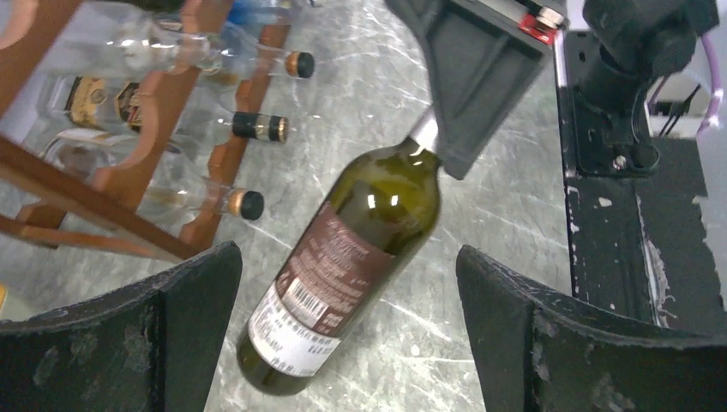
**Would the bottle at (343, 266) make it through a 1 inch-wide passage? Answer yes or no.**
no

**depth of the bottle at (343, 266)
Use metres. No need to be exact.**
Close to 0.22 metres.

